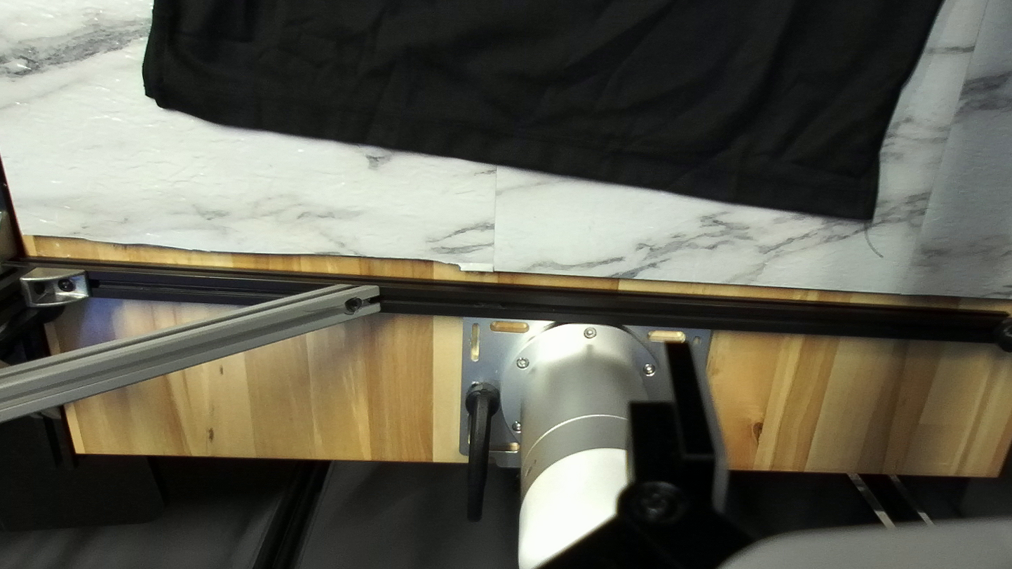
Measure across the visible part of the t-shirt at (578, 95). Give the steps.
Physical span ~ 47.0 cm
Edges: (149, 95), (897, 95)
Apparent span = 897 - 149 = 748 px
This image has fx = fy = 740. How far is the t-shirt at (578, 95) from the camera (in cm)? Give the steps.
Depth = focal length * physical span / apparent span = 740 * 47.0 / 748 = 46.5 cm
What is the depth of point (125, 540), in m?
0.936
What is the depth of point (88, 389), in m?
0.385
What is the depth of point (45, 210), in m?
0.478
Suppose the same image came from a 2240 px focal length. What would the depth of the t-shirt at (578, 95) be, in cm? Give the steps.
Depth = focal length * physical span / apparent span = 2240 * 47.0 / 748 = 140.7 cm
